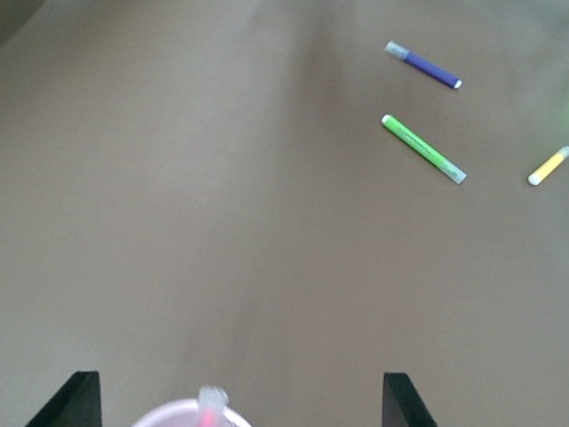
Operator: Looking at this photo, what's the depth of pixel 556,363? Answer in a sentence.
Robot: The camera sees pixel 556,363 at a depth of 498 millimeters.
Operator: camera to pixel 10,63 distance pls
Answer in a sentence.
Robot: Pixel 10,63 lies at roughly 507 millimeters from the camera.
Operator: how far pixel 10,63 from pixel 556,363
Answer in a sentence.
Robot: The distance of pixel 10,63 from pixel 556,363 is about 660 millimeters.
Operator: Which is closer: pixel 509,295, pixel 525,426? Answer in a sentence.
Robot: In the depth comparison of pixel 509,295 and pixel 525,426, the closer one is pixel 525,426.
Operator: distance between pixel 509,295 and pixel 352,278? Tell me briefly.
Robot: Straight-line distance, pixel 509,295 to pixel 352,278: 190 millimeters.
Operator: From where this photo was taken, how far away is pixel 352,278? Answer in a sentence.
Robot: Measured from the camera, pixel 352,278 is 481 millimeters away.
Operator: Please tell me the depth of pixel 400,383 as seen from the camera. Answer in a sentence.
Robot: Pixel 400,383 lies at roughly 140 millimeters from the camera.
Operator: Work out how far pixel 300,206 is from the camera's viewpoint. Answer in a sentence.
Robot: Seen from the camera, pixel 300,206 lies at a depth of 515 millimeters.
